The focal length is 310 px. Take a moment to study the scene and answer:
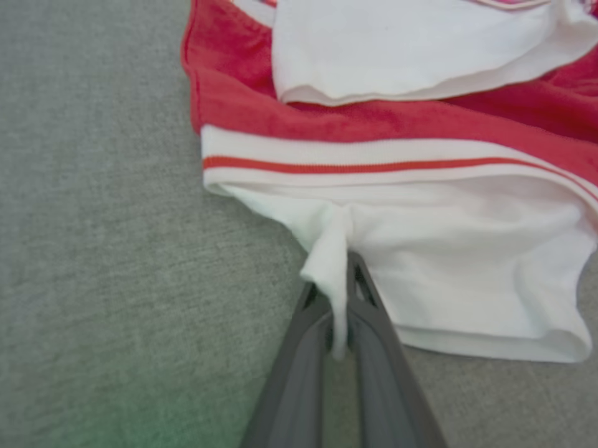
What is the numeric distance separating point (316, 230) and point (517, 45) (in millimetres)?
110

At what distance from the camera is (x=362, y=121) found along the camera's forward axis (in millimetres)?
114

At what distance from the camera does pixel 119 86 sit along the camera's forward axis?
126 mm

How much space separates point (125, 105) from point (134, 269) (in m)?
0.066

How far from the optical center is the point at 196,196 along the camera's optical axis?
0.105m

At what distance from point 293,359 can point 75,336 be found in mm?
58

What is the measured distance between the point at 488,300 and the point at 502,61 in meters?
0.092

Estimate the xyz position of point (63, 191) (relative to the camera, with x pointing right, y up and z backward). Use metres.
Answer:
(-0.072, 0.010, -0.100)

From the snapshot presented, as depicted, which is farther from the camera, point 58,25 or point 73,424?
point 58,25

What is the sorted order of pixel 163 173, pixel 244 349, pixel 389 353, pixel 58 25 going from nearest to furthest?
1. pixel 389 353
2. pixel 244 349
3. pixel 163 173
4. pixel 58 25

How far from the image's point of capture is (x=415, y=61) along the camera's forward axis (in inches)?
4.85

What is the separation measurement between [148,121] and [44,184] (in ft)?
0.126

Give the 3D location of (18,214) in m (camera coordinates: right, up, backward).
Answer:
(-0.081, 0.003, -0.095)

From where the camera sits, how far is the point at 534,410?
85 mm

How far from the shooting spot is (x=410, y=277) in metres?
0.094

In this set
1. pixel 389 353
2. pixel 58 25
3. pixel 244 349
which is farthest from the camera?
pixel 58 25

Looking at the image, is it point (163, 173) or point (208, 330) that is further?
point (163, 173)

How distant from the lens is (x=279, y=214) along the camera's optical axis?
9.9 centimetres

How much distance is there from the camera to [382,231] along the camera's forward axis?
3.77 inches

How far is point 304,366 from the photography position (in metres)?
0.063

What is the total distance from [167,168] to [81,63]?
6.6 cm

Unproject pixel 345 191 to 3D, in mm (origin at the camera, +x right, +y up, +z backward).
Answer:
(16, 11, -105)

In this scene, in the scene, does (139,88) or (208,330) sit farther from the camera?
(139,88)
